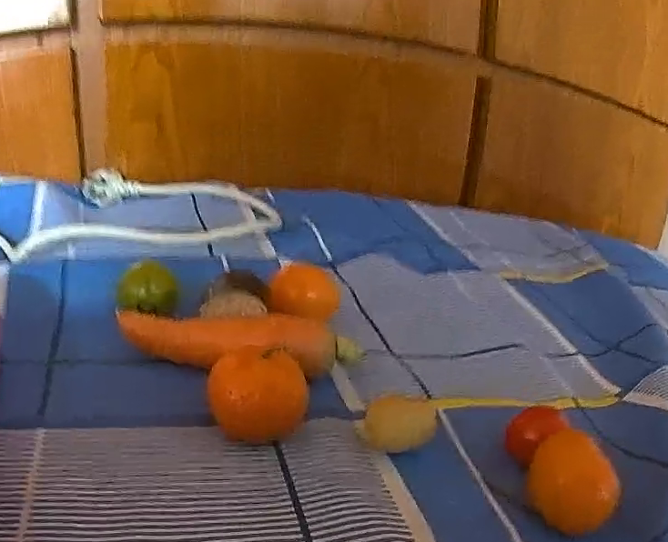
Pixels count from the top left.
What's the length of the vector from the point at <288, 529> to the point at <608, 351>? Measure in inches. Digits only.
10.8
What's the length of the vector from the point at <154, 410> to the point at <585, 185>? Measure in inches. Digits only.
24.8
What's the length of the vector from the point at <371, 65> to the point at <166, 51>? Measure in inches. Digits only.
7.5
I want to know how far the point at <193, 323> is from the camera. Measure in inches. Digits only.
9.9
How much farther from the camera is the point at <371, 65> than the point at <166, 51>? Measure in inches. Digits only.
2.7
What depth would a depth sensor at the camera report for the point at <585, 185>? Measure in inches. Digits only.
26.3
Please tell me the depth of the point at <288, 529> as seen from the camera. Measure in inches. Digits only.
6.7
